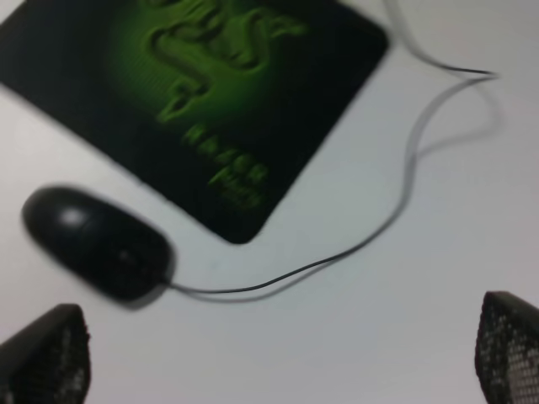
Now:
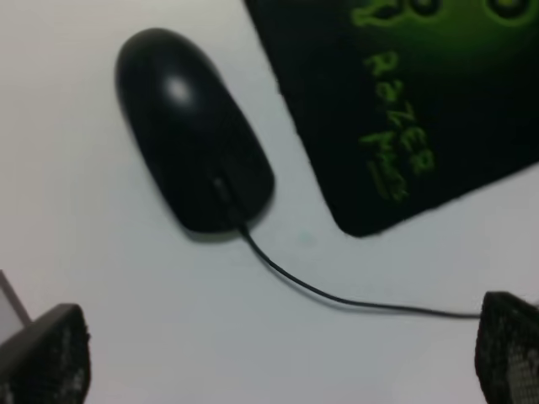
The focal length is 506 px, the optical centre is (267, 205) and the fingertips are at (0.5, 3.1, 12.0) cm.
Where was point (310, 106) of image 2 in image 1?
[165, 180]
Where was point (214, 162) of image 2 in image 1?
[114, 243]
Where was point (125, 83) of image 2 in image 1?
[34, 230]
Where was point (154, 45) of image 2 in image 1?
[43, 199]
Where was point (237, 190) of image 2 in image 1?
[139, 252]
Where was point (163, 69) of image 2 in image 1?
[54, 209]
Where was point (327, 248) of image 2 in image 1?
[231, 261]
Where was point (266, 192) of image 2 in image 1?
[161, 244]
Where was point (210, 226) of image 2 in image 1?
[138, 291]
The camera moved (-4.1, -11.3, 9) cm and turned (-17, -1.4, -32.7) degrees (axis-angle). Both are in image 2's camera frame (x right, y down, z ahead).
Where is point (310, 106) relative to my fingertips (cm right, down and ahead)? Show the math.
In image 1: (165, 180)
Lens distortion: small
Corrected for the turn = (165, 180) rotated by (17, 1.4, 32.7) degrees = (246, -22)
Parallax in y = -22 - 106 = -128 px
Pixels from centre = -22 - 205 = -227 px
Depth = (focal length * move down - pixels from centre * move ahead) / parallax = (506 * (-11.3) - (-227) * 9) / (-128) = (-5717.8 - (-2043)) / (-128) = -3674.8 / (-128) = 28.7 cm
Right of the camera = (x - centre x) * depth / focal length = (310 - 267) * 28.7 / 506 = 2.4 cm
Down from the camera = (y - centre y) * depth / focal length = (106 - 205) * 28.7 / 506 = -5.6 cm
Offset = (right, down, depth) - fingertips = (2.4, -5.6, 28.7) - (0.5, 3.1, 12.0) = (1.9, -8.7, 16.7) cm
Would closing now pinch that exact spot? no
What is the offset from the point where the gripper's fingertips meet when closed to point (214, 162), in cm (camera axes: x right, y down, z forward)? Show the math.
In image 1: (114, 243)
Lens distortion: small
Corrected for the turn = (114, 243) rotated by (17, 1.4, 32.7) degrees = (167, 9)
Parallax in y = 9 - 162 = -153 px
Pixels from centre = 9 - 205 = -196 px
Depth = (focal length * move down - pixels from centre * move ahead) / parallax = (506 * (-11.3) - (-196) * 9) / (-153) = (-5717.8 - (-1764)) / (-153) = -3953.8 / (-153) = 25.8 cm
Right of the camera = (x - centre x) * depth / focal length = (214 - 267) * 25.8 / 506 = -2.7 cm
Down from the camera = (y - centre y) * depth / focal length = (162 - 205) * 25.8 / 506 = -2.2 cm
Offset = (right, down, depth) - fingertips = (-2.7, -2.2, 25.8) - (0.5, 3.1, 12.0) = (-3.2, -5.3, 13.8) cm
Would closing now pinch that exact spot? no
